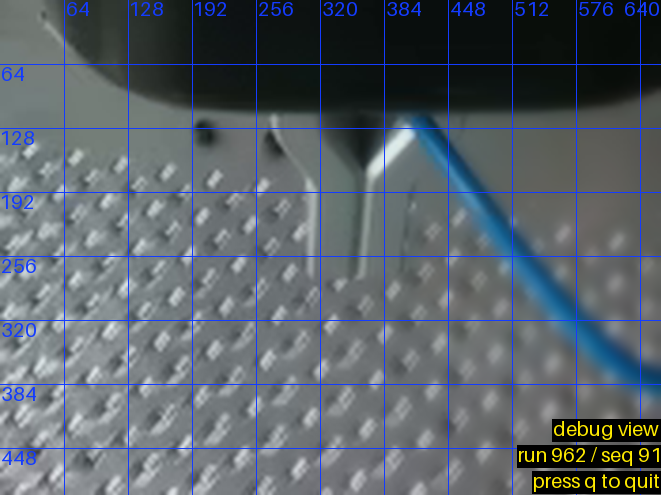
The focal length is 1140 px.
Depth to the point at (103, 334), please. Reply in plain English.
0.425 m or so.
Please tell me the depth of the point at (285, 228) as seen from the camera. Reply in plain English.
Approximately 0.450 m.
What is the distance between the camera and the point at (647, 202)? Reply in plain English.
Close to 0.459 m.
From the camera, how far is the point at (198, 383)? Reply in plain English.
0.410 m, roughly.
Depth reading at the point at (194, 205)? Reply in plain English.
It's about 0.457 m away.
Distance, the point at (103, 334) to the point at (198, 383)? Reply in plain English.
I'd say 0.043 m.
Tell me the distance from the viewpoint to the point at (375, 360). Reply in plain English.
I'd say 0.416 m.
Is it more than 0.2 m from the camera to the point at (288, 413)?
yes
